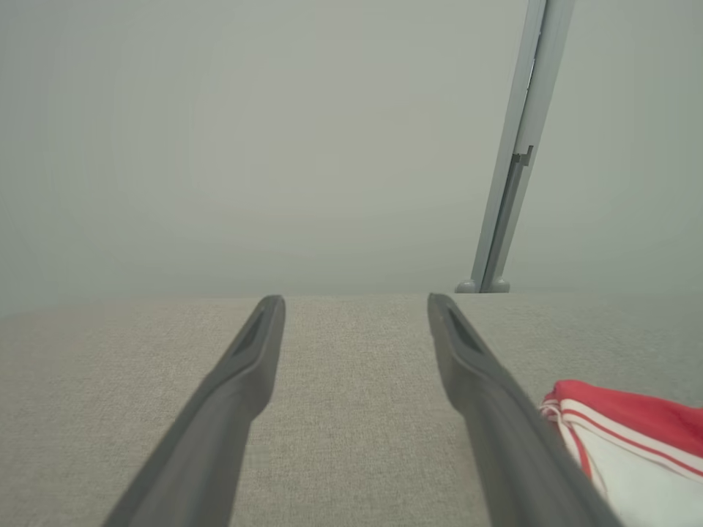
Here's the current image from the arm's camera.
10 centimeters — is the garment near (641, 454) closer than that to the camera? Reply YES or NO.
NO.
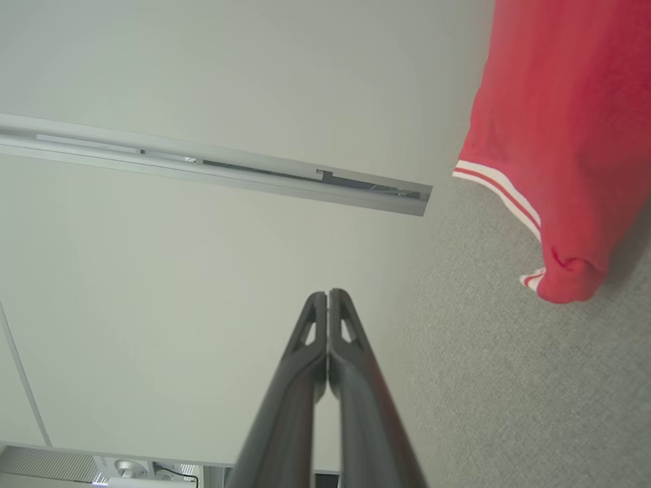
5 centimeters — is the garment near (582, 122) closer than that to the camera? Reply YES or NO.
NO.
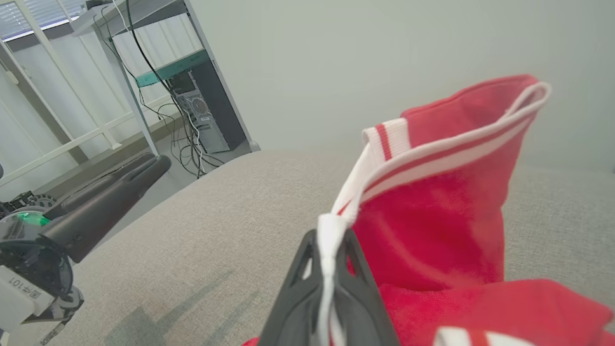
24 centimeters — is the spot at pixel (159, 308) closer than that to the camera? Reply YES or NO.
NO.
